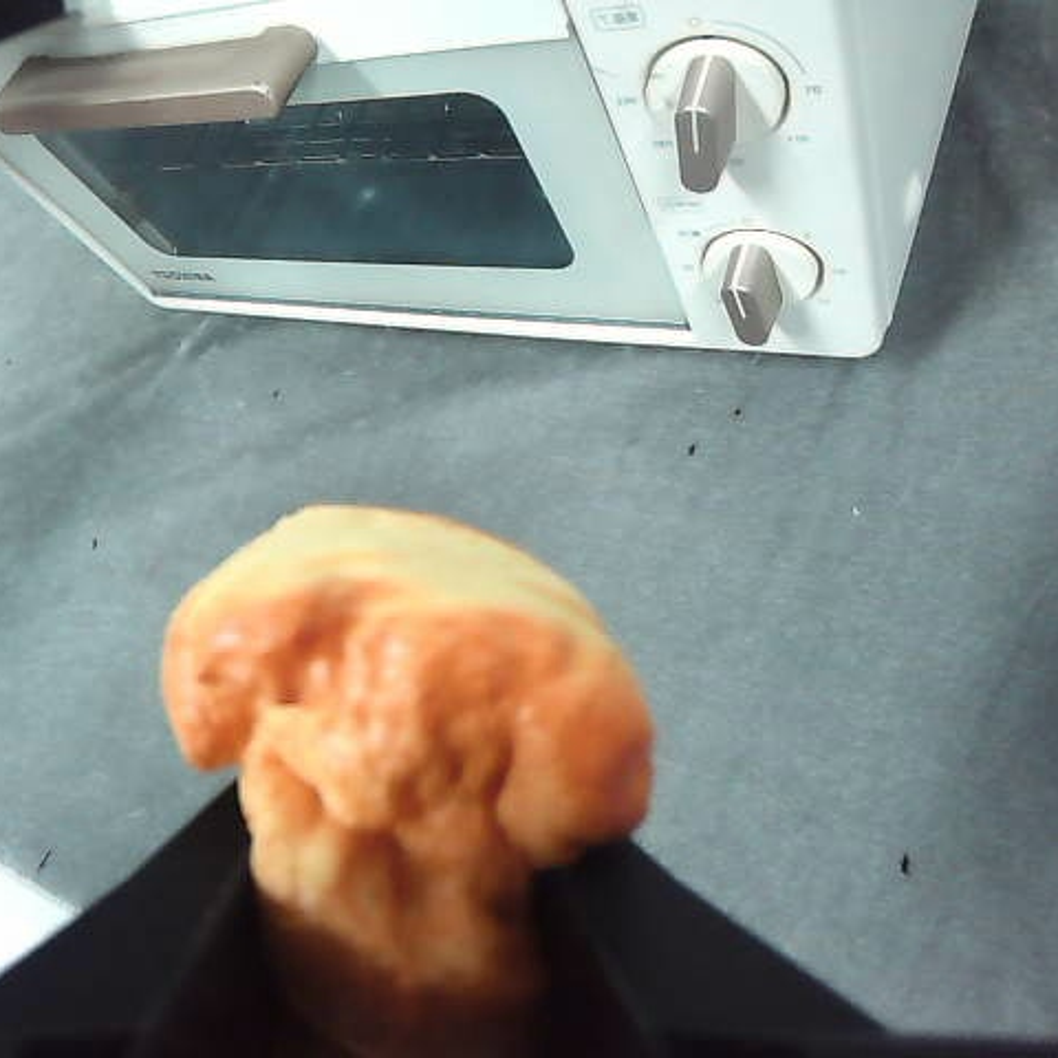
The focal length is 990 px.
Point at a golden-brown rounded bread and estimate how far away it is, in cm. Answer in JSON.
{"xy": [408, 715], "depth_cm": 7.8}
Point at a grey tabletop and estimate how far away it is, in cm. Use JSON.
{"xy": [904, 640], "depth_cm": 32.5}
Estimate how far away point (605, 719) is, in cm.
8.1
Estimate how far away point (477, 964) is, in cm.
8.0
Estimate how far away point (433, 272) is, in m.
0.407
